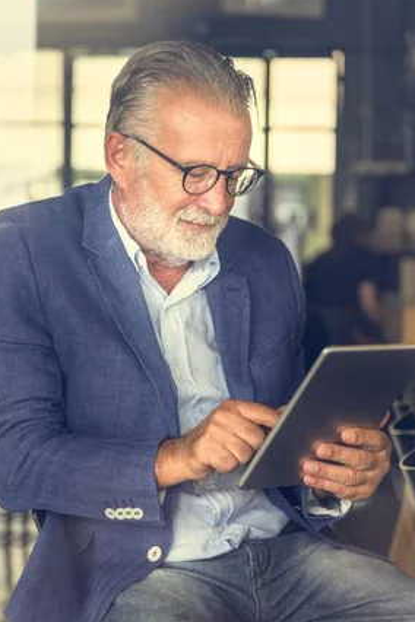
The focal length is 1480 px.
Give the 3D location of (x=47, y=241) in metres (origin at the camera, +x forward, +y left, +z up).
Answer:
(2.38, 0.26, 0.11)

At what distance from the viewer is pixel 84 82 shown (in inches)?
194

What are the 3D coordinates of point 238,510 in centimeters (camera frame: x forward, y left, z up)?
(239, -5, -32)

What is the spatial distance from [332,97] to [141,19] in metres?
0.83

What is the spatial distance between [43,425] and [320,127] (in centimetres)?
338

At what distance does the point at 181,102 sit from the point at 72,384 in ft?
1.60

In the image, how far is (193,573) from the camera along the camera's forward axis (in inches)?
90.4

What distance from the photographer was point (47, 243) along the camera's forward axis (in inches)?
93.7

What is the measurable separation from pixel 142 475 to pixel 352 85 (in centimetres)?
358

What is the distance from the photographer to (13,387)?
2.25 meters

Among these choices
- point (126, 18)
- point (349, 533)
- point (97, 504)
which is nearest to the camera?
point (97, 504)

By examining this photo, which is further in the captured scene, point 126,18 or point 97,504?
point 126,18

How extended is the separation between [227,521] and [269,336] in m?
0.35

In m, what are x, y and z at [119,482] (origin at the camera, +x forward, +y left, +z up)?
(2.21, 0.13, -0.26)

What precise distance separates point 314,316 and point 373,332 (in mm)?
380

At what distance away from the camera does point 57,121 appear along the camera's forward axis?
16.0 ft

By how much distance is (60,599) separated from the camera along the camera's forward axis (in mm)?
2227

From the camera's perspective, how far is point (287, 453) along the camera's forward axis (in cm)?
211

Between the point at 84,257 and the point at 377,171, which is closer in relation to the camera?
the point at 84,257

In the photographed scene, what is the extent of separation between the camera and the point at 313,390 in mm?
2025

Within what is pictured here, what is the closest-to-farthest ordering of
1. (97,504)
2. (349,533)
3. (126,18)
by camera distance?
(97,504) → (349,533) → (126,18)

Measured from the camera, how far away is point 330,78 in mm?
5496
